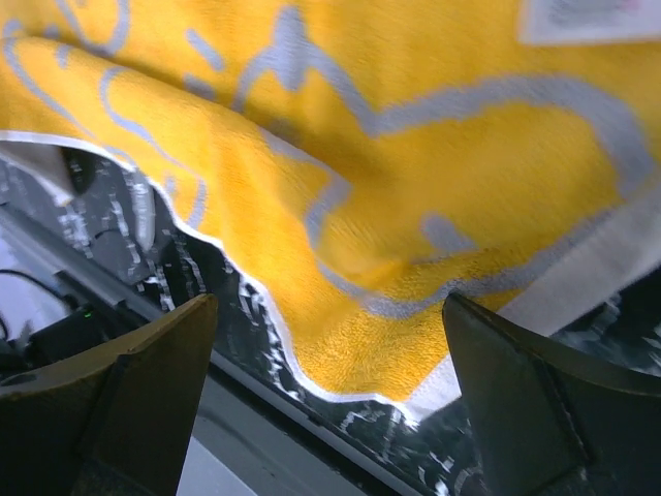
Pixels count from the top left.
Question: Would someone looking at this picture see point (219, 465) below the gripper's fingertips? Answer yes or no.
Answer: Yes

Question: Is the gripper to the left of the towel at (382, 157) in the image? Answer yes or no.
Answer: Yes

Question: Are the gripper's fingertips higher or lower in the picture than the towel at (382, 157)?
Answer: Lower

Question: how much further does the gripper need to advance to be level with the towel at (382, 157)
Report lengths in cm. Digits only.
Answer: 3.4

